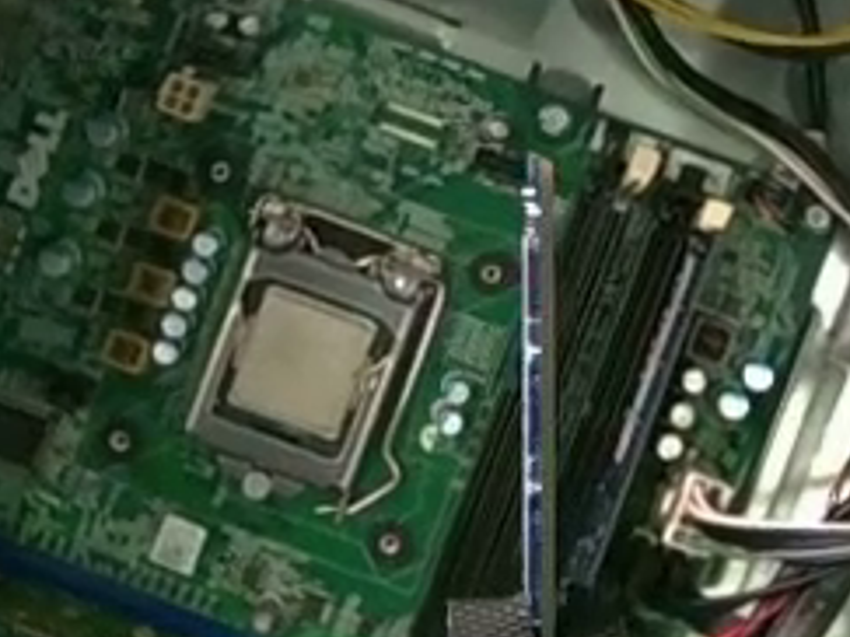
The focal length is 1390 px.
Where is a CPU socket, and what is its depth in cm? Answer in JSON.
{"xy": [330, 320], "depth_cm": 35.4}
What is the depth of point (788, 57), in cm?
34.0
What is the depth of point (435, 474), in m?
0.359
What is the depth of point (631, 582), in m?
0.345
